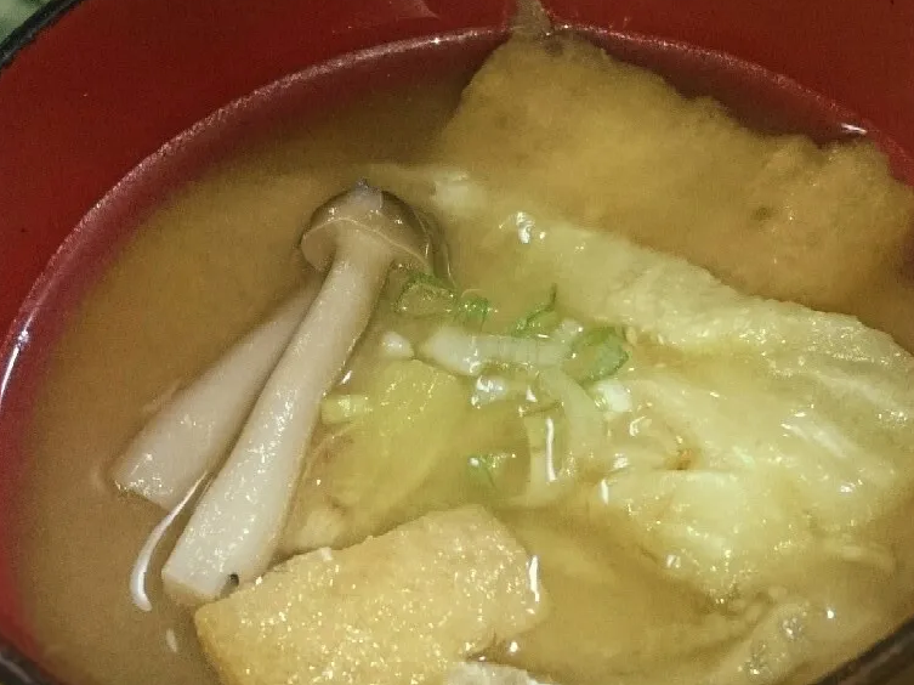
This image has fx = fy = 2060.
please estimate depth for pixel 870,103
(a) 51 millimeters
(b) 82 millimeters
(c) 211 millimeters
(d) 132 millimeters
c
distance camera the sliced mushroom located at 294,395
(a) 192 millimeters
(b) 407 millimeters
a
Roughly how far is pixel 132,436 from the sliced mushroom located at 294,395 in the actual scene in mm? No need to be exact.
16 millimeters.
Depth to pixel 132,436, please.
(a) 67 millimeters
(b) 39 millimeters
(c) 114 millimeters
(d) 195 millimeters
d
